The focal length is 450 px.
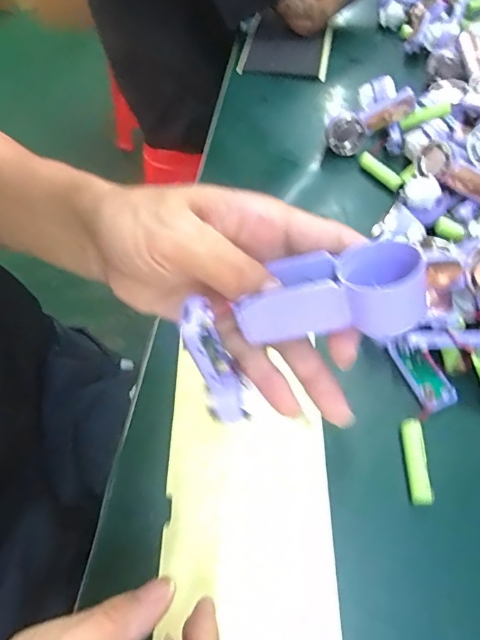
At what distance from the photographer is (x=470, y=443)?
1.052ft

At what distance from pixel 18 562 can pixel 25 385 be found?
152 mm

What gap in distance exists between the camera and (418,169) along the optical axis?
16.11 inches

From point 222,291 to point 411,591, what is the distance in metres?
0.222

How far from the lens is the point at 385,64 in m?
0.571

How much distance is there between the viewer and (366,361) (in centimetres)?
35.5

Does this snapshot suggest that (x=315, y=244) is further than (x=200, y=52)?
No

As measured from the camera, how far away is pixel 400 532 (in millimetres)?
300

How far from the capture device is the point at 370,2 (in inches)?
24.61

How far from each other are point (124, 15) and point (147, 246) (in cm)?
68.6

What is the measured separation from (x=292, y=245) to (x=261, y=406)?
0.452 feet

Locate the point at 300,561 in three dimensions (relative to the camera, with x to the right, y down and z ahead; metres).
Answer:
(0.038, 0.150, 0.288)

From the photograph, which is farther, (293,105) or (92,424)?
(293,105)

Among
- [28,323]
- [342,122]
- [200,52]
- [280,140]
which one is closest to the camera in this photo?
[28,323]

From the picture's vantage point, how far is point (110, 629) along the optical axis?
7.99 inches

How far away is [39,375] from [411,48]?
1.977 ft

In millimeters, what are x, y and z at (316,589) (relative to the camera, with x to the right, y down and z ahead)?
(46, 161, 279)

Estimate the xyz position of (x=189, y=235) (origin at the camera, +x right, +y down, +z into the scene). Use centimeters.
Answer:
(-2.3, -3.9, 20.2)

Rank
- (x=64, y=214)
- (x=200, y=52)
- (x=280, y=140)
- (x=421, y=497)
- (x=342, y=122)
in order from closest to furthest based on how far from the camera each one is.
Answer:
(x=64, y=214)
(x=421, y=497)
(x=342, y=122)
(x=280, y=140)
(x=200, y=52)

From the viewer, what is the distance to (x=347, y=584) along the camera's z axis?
0.957 ft

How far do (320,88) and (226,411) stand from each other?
45.3cm

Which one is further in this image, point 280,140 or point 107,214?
point 280,140

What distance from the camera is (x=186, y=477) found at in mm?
322
